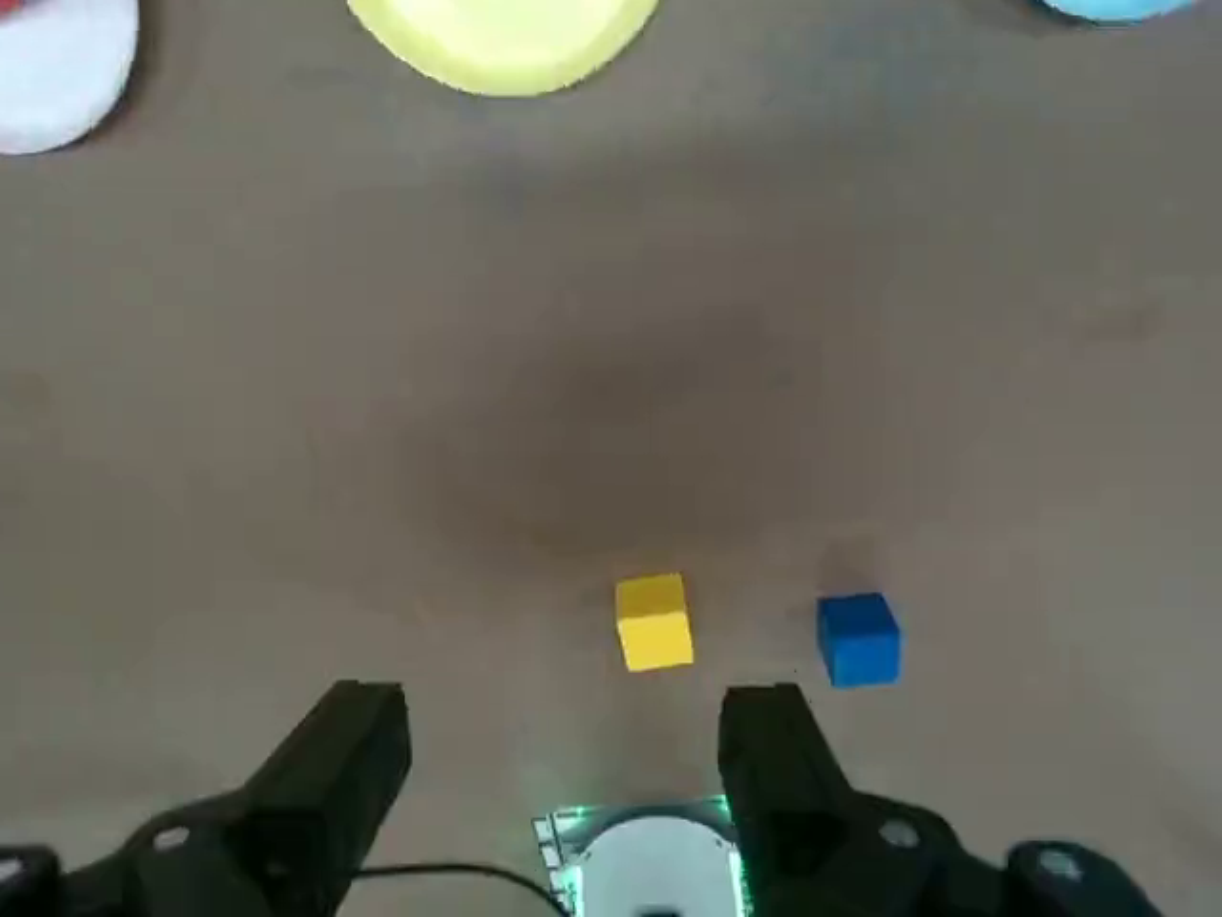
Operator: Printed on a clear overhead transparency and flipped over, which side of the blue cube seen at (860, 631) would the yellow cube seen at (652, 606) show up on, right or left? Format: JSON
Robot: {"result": "right"}
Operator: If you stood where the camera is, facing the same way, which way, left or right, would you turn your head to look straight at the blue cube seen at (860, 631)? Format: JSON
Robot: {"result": "right"}
